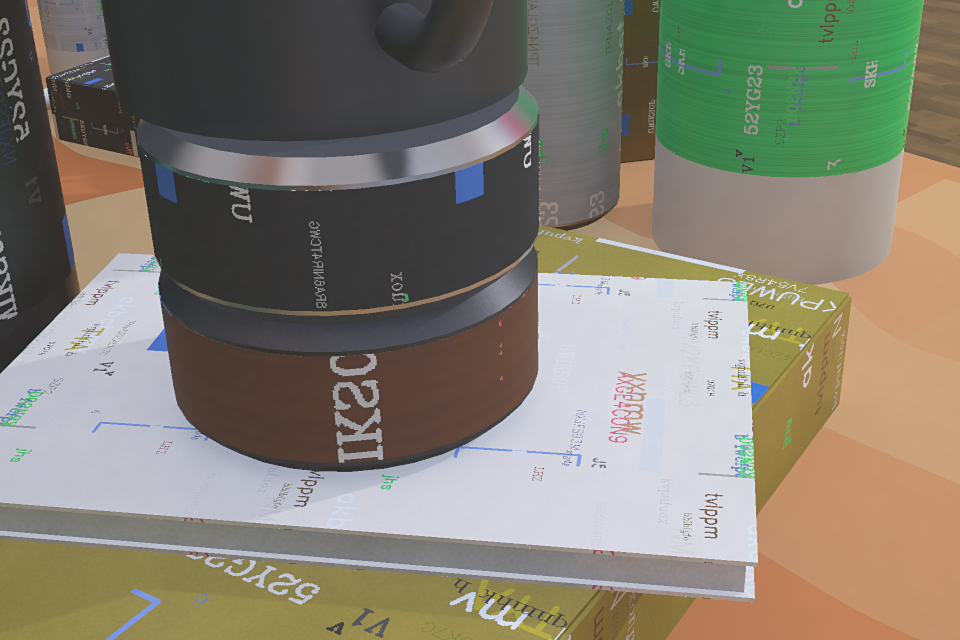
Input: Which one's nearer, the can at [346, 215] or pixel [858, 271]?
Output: can at [346, 215]
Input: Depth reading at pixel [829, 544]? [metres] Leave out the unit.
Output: 0.322
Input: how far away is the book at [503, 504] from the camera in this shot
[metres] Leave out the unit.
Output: 0.263
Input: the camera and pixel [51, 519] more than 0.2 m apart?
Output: yes
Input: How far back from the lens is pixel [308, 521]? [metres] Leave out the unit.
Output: 0.259
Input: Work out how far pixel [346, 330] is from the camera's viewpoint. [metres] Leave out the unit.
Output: 0.258
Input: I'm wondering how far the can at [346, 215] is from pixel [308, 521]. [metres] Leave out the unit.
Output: 0.062
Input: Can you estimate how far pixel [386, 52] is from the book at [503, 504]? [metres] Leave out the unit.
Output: 0.092
